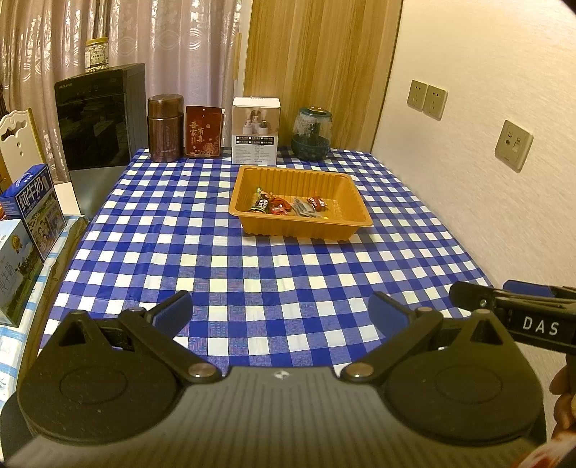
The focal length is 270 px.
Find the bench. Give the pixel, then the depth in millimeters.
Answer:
(252, 281), 438 millimeters

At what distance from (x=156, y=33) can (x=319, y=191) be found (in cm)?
144.2

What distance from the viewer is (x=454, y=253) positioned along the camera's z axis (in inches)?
21.49

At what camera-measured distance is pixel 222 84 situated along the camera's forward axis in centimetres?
146.6

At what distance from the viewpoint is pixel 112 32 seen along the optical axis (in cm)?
104.5

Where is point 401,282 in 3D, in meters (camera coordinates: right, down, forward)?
(0.226, 0.102, 0.462)

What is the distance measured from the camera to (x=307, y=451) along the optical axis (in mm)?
36

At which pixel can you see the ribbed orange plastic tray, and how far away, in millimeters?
[355, 223], 494 millimeters

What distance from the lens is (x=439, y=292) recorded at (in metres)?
0.45

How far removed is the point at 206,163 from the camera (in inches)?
30.08

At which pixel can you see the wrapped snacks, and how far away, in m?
[288, 206], 0.610 m

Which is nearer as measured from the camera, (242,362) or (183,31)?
(242,362)

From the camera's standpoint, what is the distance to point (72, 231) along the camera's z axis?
84.6cm

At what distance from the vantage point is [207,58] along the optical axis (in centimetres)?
133.3

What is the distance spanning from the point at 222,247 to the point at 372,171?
1.942 ft

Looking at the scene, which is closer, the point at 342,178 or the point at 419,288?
the point at 419,288

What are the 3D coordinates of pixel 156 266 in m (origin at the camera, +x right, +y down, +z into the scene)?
(-0.215, 0.067, 0.426)

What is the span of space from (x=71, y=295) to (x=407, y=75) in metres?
1.05

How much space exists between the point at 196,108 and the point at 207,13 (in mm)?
1034

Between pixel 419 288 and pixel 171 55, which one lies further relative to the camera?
pixel 171 55
